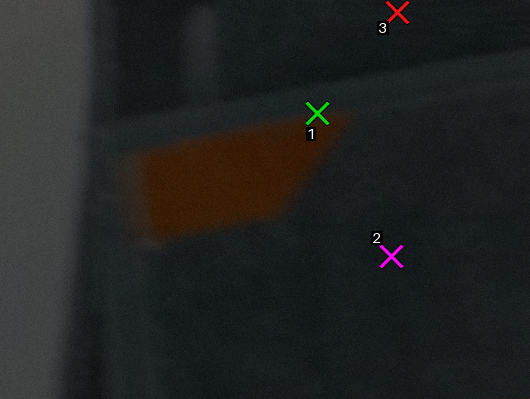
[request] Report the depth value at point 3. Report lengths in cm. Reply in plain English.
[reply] From the viewpoint of this photo, point 3 is 19.2 cm away.
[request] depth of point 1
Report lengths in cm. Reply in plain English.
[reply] From the lens, point 1 is about 19.7 cm away.
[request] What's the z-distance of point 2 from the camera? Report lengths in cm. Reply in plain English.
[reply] Along the camera's viewing axis, point 2 is 20.1 cm out.
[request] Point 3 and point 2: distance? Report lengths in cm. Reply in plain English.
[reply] A string stretched from point 3 to point 2 would measure 5.6 cm.
